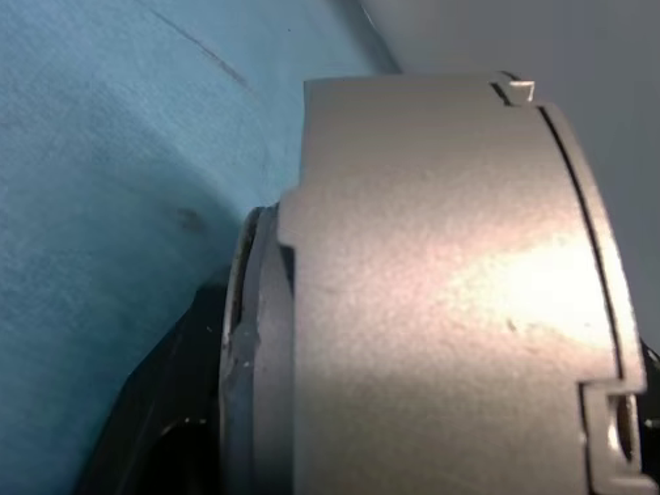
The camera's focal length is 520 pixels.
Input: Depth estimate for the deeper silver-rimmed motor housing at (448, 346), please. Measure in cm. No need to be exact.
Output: It's 6 cm away.
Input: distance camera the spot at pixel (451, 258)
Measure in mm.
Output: 60 mm.
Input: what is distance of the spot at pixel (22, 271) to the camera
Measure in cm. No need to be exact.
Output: I'd say 8 cm.
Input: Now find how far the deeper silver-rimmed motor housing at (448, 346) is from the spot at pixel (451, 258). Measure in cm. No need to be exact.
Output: Close to 1 cm.
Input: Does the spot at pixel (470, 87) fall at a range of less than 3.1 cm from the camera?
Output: No
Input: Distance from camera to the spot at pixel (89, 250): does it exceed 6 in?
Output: No
